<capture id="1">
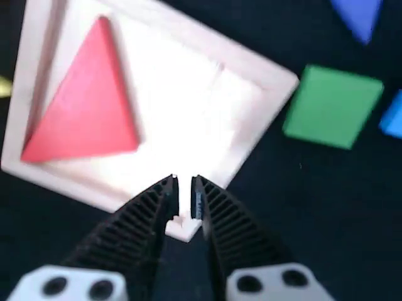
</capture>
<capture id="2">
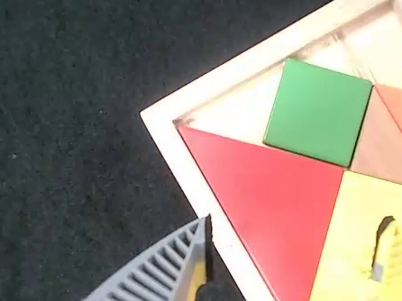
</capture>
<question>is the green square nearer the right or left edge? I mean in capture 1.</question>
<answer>right</answer>
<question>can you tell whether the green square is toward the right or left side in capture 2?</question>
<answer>right</answer>
